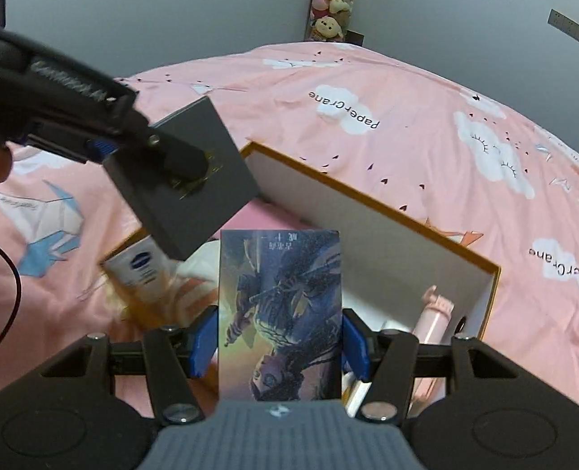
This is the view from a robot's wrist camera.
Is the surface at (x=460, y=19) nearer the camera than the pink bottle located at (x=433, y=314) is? no
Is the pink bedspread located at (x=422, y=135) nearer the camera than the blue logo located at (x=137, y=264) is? no
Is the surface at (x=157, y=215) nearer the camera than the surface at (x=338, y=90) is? yes
